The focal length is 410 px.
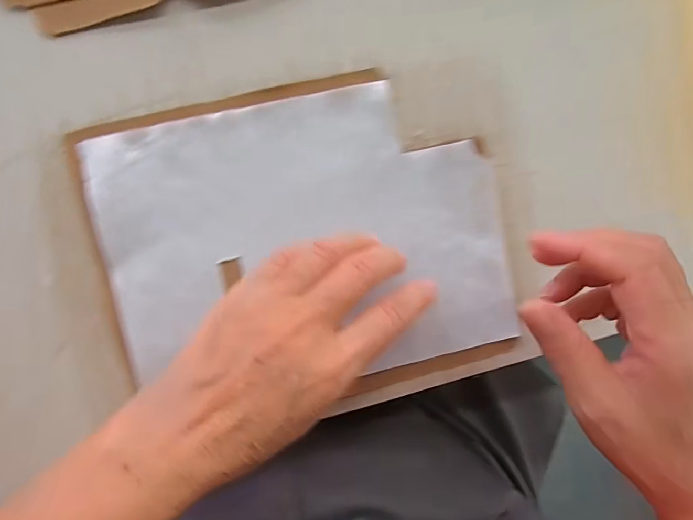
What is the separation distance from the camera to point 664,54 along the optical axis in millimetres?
281

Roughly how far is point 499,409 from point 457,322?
0.156 metres

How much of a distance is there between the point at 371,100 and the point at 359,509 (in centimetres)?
25.0

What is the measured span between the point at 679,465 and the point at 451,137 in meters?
0.205

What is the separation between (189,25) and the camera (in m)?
0.241

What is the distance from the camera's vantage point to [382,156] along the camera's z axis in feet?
0.854

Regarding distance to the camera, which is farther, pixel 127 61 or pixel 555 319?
pixel 127 61

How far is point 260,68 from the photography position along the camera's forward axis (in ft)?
0.812

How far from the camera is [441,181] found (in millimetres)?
264

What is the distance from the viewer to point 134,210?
24.2 centimetres

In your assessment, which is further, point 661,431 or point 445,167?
point 445,167

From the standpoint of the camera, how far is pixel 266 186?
9.94 inches

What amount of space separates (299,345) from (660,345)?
15.4 cm

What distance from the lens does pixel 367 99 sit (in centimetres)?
25.4

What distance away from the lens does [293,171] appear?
0.254 meters

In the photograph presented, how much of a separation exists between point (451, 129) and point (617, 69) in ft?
0.411

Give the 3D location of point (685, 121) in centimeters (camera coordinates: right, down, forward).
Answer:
(23.6, -9.6, 28.8)

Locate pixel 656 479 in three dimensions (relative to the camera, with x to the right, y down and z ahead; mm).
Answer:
(144, 102, 192)

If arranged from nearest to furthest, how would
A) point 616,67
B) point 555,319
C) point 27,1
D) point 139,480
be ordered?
point 139,480 < point 555,319 < point 27,1 < point 616,67

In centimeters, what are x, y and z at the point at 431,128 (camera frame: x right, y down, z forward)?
(5.4, -8.4, 26.3)

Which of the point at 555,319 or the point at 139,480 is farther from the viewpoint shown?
the point at 555,319

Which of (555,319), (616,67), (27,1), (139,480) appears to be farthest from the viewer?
(616,67)

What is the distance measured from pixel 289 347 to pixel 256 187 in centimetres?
11.3
